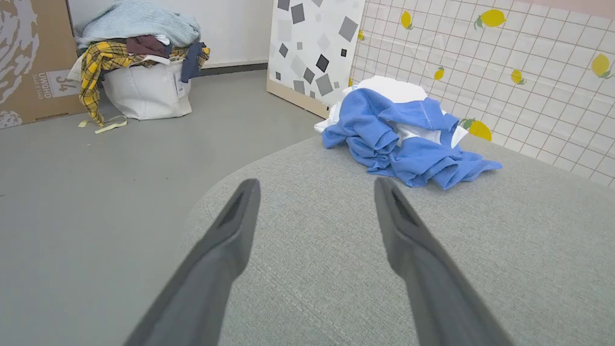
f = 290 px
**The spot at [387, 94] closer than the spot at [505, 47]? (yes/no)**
yes

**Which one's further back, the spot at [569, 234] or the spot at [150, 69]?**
spot at [150, 69]

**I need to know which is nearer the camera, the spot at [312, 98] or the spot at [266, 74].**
spot at [312, 98]

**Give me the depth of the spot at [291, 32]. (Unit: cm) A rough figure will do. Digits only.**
138

